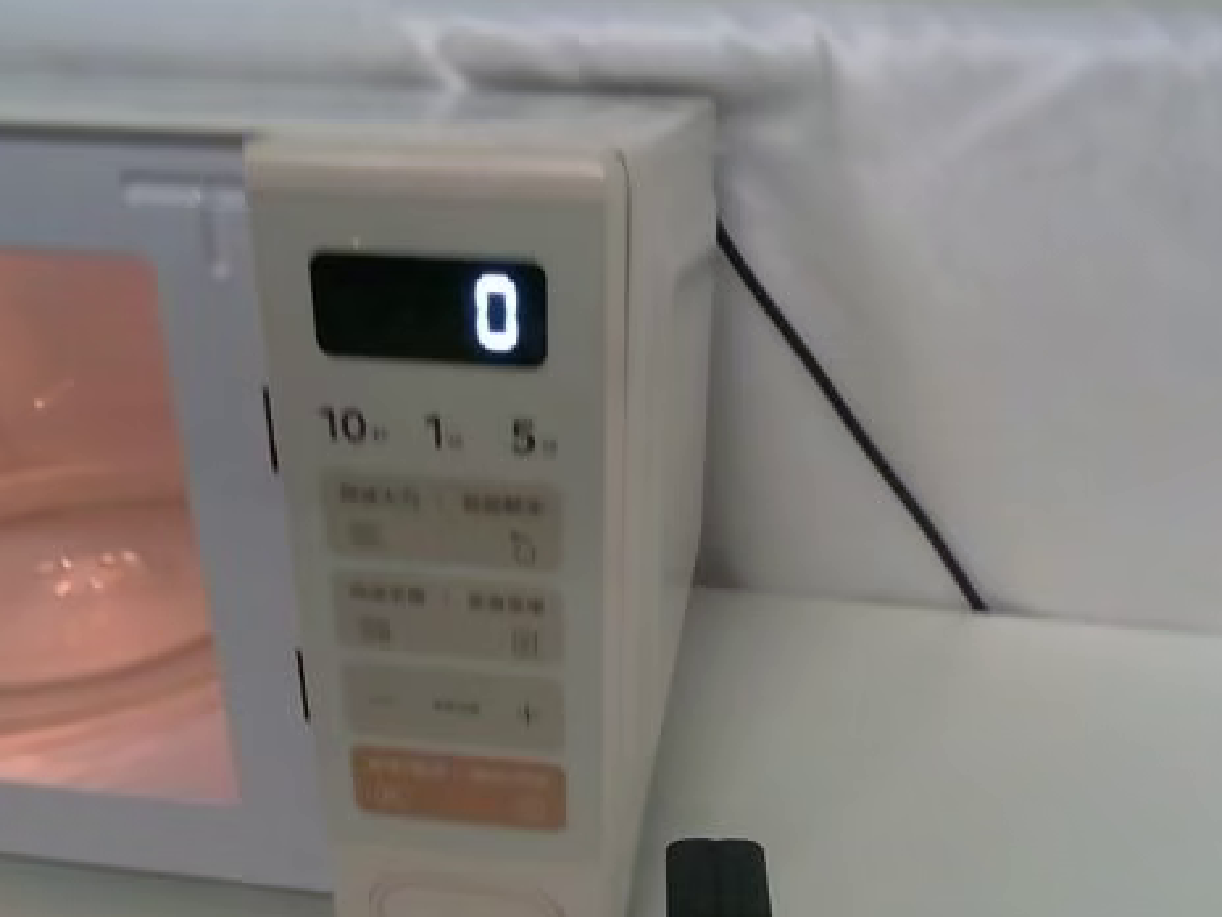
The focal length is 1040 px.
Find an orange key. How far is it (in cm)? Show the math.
Pixel: (459, 789)
Opposite edges: (354, 779), (564, 798)
Apparent span = √((564 - 354)² + (798 - 779)²) = 211 px
Actual span ≈ 5.8 cm
Distance from the camera = focal length · actual span / apparent span = 1040 · 5.8 / 211 = 28.6 cm
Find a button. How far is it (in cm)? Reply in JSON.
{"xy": [454, 910], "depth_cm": 29.7}
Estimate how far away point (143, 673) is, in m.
0.385
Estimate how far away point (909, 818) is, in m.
0.410
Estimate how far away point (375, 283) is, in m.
0.225
